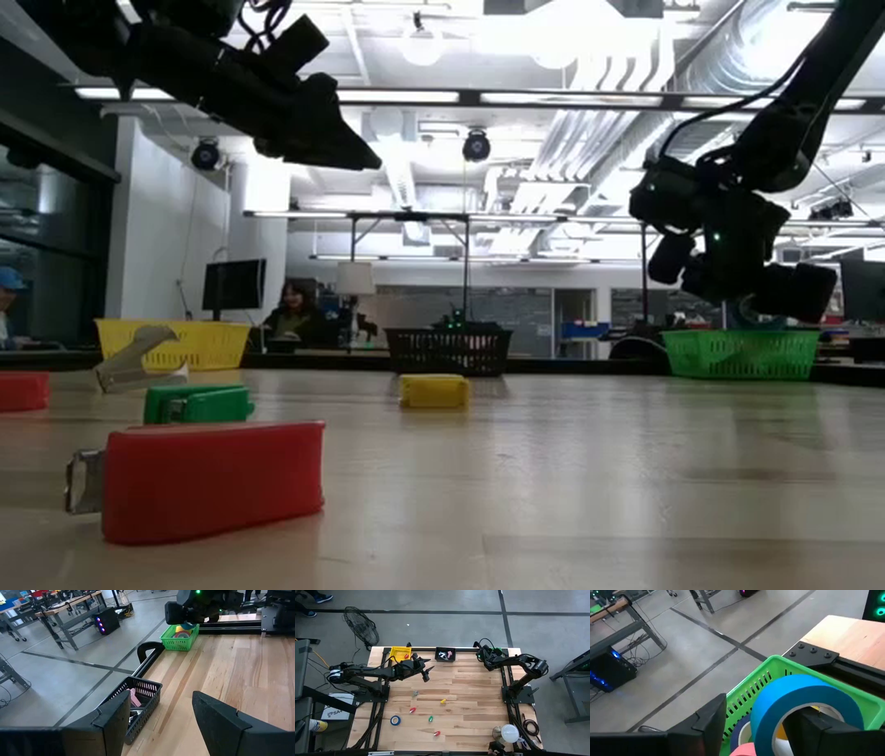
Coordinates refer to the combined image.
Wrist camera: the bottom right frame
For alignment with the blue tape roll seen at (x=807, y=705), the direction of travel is right.
